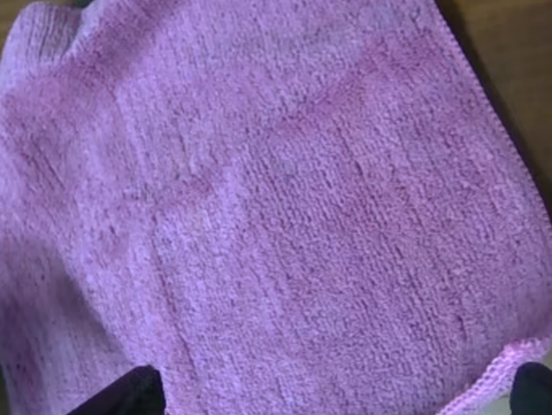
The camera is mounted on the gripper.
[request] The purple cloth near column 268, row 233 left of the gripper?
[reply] Yep.
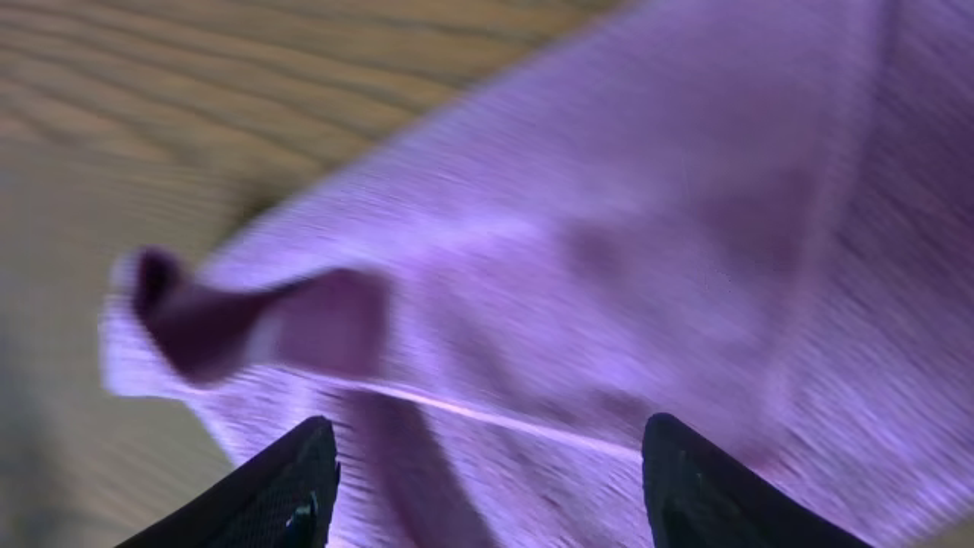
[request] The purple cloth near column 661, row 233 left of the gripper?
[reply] Nope.
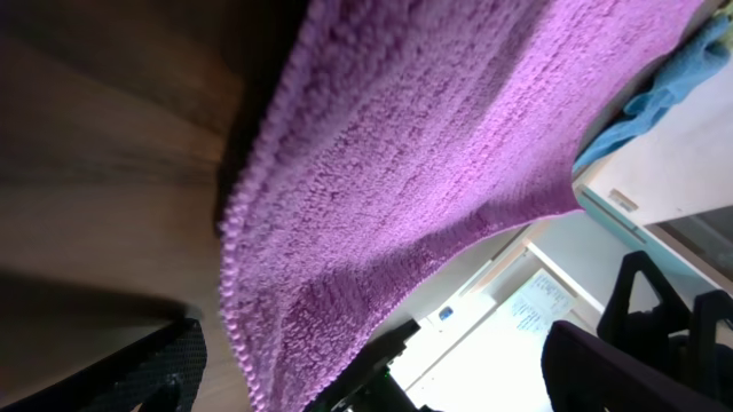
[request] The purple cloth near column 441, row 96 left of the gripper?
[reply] Nope.
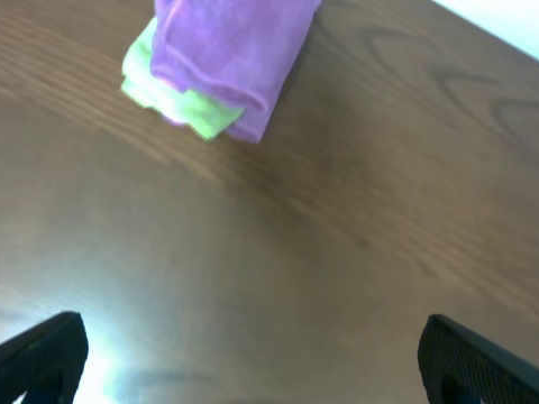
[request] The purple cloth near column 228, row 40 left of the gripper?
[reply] Yep.
